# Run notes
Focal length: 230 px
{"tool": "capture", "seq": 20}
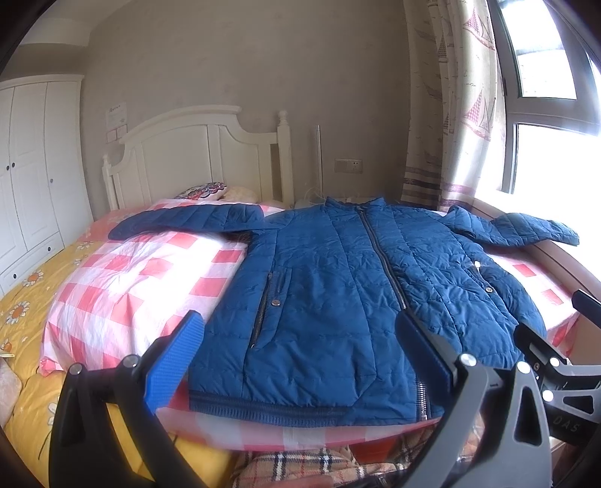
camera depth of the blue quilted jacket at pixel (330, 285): 32.0 cm
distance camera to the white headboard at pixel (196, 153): 129.9 cm
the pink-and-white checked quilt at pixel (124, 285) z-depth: 31.5 cm
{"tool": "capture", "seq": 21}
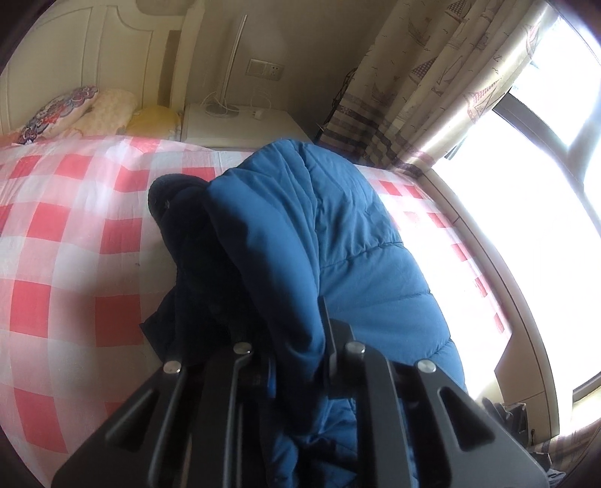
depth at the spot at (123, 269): 20.4 cm
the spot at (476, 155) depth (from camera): 80.5 cm
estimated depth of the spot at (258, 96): 93.5 cm
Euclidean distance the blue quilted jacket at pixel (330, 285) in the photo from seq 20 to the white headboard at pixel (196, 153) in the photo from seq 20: 137.4 cm
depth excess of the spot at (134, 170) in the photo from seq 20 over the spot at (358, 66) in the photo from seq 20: 28.9 cm
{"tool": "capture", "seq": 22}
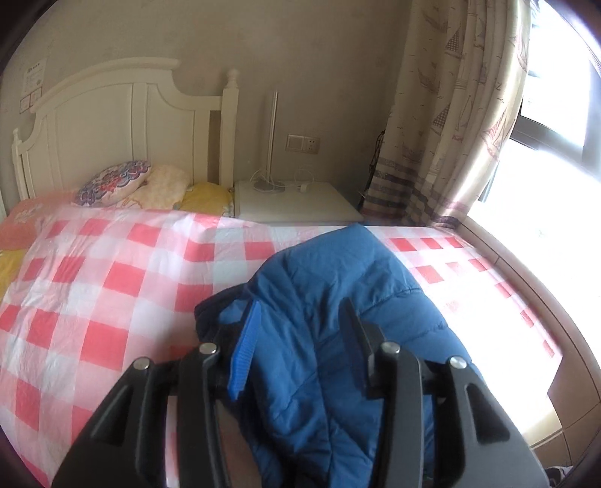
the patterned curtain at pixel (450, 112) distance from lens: 58.3 cm
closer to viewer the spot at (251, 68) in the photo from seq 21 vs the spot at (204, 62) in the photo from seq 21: the spot at (204, 62) in the photo from seq 21
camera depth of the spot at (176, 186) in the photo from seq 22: 82.9 cm
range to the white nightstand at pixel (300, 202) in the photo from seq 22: 97.4 cm
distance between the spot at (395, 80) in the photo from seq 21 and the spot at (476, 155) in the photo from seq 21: 52.0 cm
